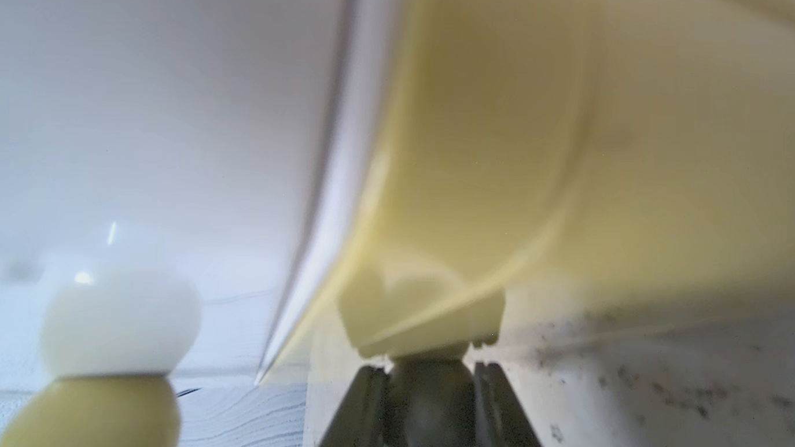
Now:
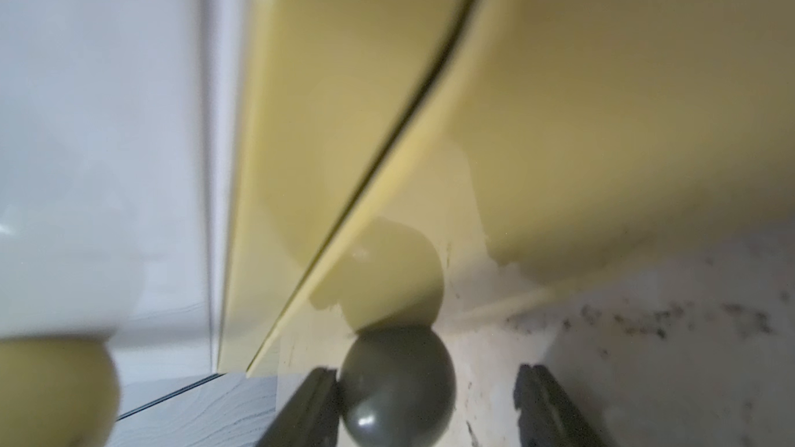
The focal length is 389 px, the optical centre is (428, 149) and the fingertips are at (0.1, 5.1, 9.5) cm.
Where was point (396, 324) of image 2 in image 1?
[433, 356]
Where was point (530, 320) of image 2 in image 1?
[565, 369]
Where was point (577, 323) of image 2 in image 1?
[614, 383]
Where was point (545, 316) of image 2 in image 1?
[581, 368]
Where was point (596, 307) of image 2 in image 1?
[634, 370]
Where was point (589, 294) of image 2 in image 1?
[627, 353]
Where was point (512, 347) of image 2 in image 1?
[545, 394]
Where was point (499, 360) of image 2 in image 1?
[530, 404]
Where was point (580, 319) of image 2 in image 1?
[616, 379]
